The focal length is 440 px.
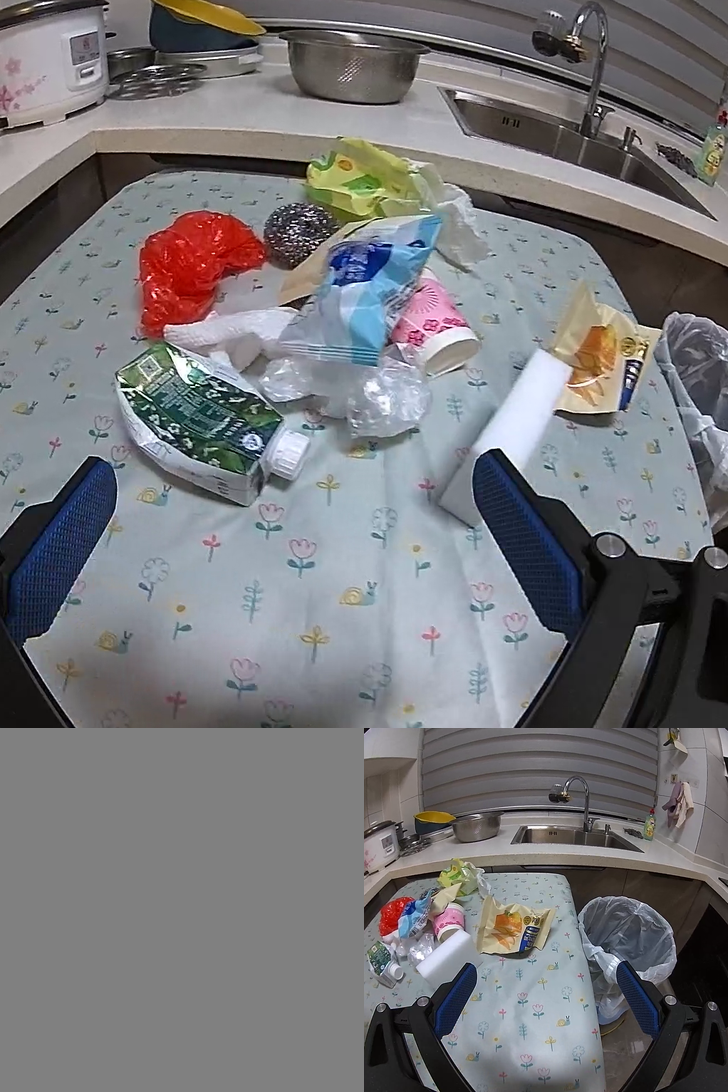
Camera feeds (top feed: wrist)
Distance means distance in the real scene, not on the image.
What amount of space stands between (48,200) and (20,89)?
24.7cm

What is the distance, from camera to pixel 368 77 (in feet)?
2.002

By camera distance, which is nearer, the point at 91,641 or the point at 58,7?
the point at 91,641

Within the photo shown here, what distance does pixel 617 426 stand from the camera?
33.0 centimetres

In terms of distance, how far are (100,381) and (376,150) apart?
1.244ft

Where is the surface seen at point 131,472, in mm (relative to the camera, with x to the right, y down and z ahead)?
(-146, 73, 247)

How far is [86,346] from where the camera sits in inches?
12.32

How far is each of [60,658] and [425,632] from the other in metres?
0.202

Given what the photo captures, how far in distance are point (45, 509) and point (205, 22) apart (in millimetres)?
917

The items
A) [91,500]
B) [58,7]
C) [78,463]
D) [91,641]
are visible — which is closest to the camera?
[91,500]

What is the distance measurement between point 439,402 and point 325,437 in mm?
91

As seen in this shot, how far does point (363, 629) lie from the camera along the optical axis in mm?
209

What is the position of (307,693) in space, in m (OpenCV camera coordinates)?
(-0.020, 0.171, 0.179)

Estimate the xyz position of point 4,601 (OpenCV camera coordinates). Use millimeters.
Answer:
(-62, 46, 51)

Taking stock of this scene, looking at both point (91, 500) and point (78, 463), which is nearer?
point (91, 500)

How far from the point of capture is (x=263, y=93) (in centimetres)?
65.9

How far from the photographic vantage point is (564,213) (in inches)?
22.26

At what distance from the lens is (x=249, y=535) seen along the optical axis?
0.774 ft

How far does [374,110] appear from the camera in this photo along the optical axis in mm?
640

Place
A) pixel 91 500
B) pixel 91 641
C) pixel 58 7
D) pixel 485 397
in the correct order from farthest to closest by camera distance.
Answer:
pixel 58 7 → pixel 485 397 → pixel 91 641 → pixel 91 500

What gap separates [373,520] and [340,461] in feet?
0.154

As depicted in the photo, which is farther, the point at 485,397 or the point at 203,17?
the point at 203,17

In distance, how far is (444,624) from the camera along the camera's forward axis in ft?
0.704
